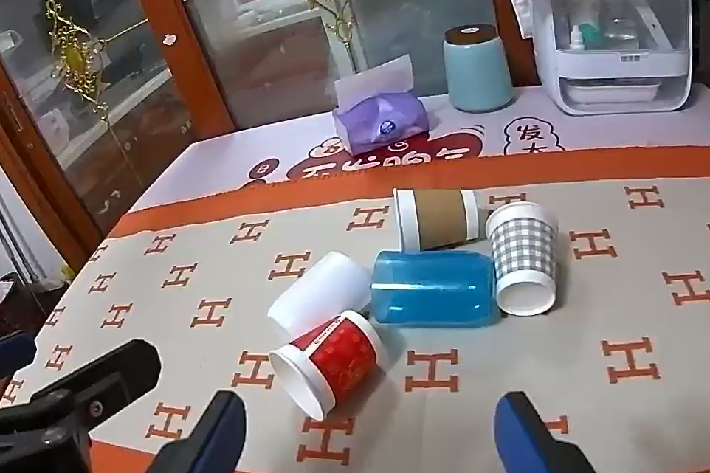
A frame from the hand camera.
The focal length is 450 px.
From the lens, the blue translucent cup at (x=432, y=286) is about 0.385 metres away.
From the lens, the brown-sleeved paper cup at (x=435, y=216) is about 0.453 metres away.
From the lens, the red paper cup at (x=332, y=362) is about 0.347 metres away.
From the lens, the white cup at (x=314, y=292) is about 0.413 metres away.
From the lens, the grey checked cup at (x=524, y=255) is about 0.370 metres away.
